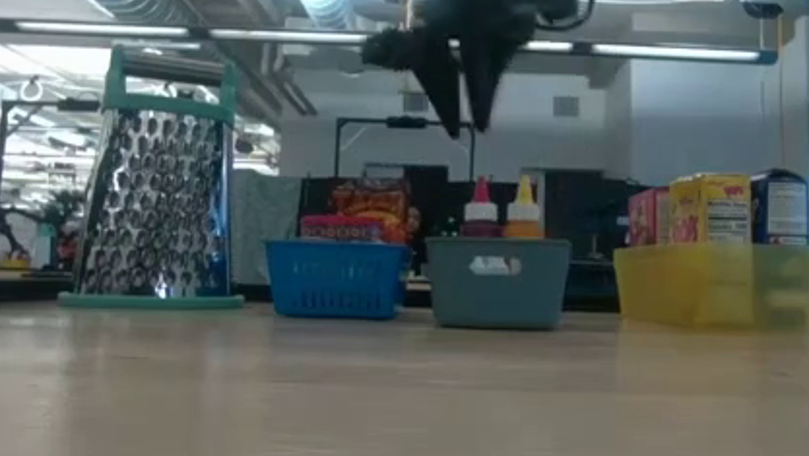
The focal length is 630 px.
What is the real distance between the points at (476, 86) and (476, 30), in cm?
4.0
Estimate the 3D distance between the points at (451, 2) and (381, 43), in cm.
7.2
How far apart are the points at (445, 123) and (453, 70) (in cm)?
4.9
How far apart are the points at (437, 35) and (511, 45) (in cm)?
6.5
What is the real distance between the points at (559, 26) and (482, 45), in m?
0.06
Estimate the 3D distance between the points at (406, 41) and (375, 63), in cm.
4.8
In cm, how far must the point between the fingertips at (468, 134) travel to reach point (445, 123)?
2.1
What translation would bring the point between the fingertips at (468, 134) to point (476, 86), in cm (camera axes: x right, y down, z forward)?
0.5, -3.3, -2.4
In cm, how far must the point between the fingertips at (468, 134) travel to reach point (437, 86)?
4.5
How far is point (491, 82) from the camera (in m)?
0.48
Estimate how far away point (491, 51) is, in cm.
48.5
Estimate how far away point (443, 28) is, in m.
0.49
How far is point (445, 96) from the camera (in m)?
0.50
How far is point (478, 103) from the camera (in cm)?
47.2
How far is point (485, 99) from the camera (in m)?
0.48
